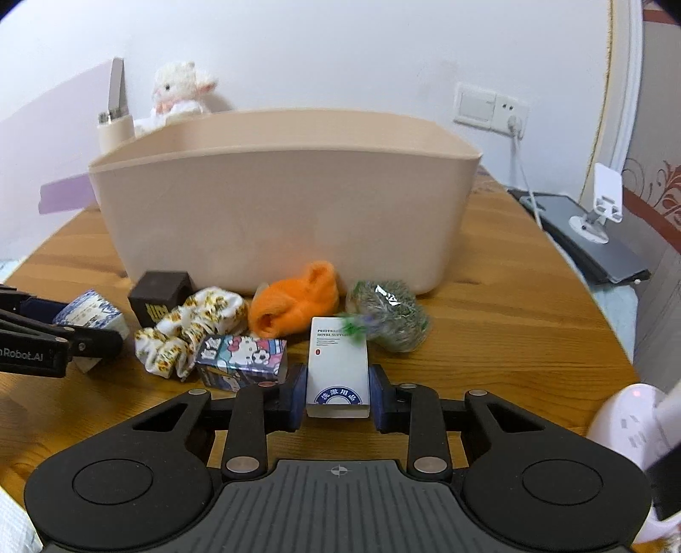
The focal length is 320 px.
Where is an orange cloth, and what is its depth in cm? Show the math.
Position in the image: (284, 308)
Opposite edges: (250, 327), (335, 282)
Size in the image = √((335 − 250)² + (327 − 282)²) = 96 px
Physical size ≈ 6.0 cm
Distance = focal length × physical size ÷ size in the image = 320 × 6.0 ÷ 96 = 20.0 cm
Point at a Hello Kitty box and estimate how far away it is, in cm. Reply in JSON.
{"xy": [230, 363], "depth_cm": 16.3}
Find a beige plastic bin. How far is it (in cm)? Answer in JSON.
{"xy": [233, 198], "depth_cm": 17.3}
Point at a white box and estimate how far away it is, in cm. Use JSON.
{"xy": [336, 363], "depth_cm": 14.2}
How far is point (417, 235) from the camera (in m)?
0.197
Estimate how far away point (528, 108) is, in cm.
52.1
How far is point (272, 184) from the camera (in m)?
0.167
